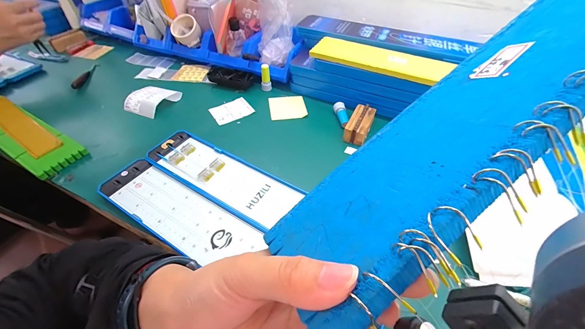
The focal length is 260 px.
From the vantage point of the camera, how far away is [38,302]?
0.210 m

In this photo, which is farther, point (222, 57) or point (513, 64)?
point (222, 57)

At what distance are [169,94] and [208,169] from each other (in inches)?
10.17

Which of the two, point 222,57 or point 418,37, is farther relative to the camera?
point 222,57

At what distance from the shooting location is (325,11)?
0.628 meters

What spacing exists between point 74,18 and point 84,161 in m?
0.685

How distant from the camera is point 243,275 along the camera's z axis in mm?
118

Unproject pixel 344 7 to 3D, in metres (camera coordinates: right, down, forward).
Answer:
(0.123, -0.372, 0.611)

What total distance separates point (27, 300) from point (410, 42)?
686mm

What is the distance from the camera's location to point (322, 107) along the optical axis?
0.599 meters

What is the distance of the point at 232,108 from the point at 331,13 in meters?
0.338

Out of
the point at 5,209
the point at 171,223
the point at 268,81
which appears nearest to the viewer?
the point at 171,223

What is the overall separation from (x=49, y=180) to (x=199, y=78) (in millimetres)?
372

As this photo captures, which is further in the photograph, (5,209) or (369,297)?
(5,209)

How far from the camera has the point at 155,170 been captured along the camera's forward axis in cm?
44.3

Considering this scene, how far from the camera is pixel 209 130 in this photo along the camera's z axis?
1.726 ft

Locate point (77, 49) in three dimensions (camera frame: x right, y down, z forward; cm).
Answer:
(-65.4, -34.9, 78.3)

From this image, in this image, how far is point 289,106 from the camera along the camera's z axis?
57.4 cm

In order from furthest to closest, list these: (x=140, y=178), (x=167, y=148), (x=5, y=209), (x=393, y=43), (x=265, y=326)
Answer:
(x=5, y=209) → (x=393, y=43) → (x=167, y=148) → (x=140, y=178) → (x=265, y=326)

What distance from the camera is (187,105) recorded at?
578 mm

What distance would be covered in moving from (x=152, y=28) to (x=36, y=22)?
0.248m

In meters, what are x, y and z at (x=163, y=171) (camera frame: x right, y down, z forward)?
(-0.220, 0.012, 0.437)

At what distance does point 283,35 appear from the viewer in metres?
0.614
